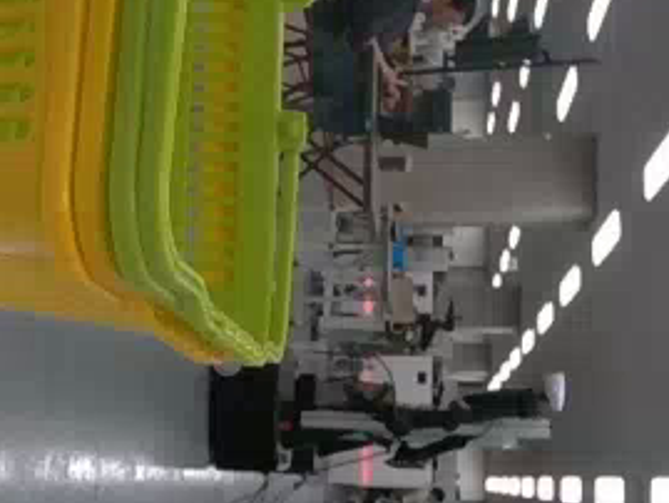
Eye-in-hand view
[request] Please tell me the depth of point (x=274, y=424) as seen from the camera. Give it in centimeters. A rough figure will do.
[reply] It's roughly 444 cm from the lens.
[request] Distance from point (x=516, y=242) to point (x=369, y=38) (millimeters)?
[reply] My estimate is 3941 mm.
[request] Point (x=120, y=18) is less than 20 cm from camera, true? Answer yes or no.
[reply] no
